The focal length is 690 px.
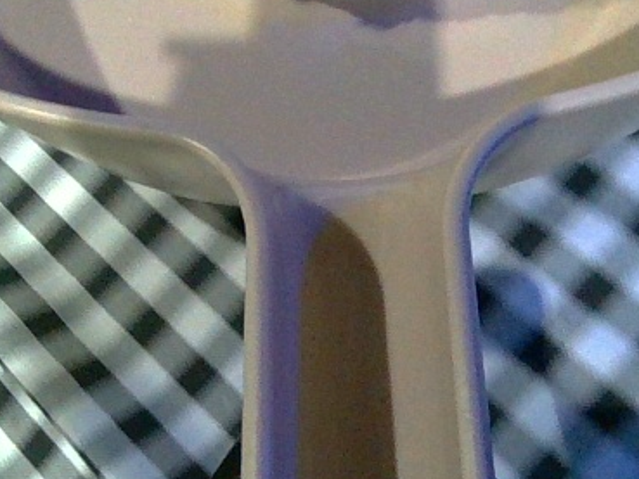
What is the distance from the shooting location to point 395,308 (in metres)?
0.09

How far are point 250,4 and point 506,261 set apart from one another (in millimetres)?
89

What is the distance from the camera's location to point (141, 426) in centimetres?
17.2

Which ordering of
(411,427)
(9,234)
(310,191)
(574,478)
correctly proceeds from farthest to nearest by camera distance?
(9,234) > (574,478) > (310,191) > (411,427)

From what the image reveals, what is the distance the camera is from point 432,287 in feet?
0.29

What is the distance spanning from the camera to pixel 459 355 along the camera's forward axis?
8.0cm

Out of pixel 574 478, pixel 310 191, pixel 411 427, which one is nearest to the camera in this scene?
pixel 411 427

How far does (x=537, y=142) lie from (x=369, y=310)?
33 millimetres

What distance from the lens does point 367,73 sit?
166 mm

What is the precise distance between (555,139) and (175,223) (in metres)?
0.12

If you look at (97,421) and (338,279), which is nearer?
(338,279)

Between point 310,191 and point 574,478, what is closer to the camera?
point 310,191

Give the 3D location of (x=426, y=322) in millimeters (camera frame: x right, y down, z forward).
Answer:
(13, 10, 87)

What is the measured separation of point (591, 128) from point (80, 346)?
0.14m

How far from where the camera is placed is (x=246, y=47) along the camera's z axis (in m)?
0.17

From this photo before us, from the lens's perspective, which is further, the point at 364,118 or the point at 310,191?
the point at 364,118

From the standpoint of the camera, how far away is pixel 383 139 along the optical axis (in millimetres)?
160

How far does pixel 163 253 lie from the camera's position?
19.4cm

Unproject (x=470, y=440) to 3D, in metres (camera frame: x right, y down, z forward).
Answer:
(0.017, 0.022, 0.075)

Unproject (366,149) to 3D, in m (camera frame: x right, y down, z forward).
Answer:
(0.010, -0.020, 0.159)

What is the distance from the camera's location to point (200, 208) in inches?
7.79

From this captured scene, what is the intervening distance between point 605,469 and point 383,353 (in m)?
0.10

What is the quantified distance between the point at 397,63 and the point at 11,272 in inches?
4.76
